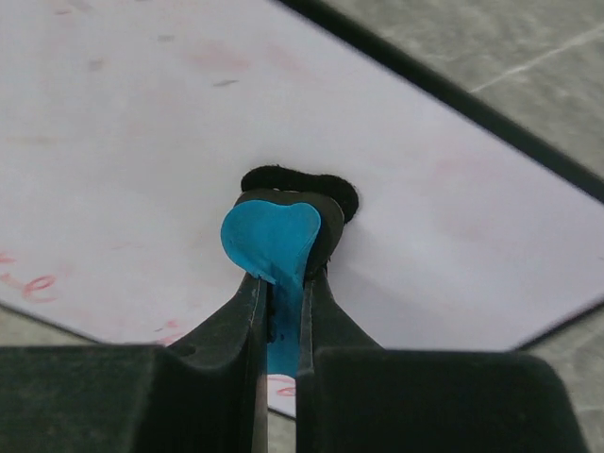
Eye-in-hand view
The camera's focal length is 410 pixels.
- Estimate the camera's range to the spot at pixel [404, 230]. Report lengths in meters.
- 0.140 meters.
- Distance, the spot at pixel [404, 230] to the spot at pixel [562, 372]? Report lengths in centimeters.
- 28.4 centimeters.
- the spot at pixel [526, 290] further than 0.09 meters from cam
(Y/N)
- Y.
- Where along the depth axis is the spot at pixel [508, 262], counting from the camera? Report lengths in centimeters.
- 14.1 centimeters.
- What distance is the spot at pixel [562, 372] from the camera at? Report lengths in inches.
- 12.9 inches.
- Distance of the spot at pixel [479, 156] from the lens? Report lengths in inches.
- 4.6 inches.
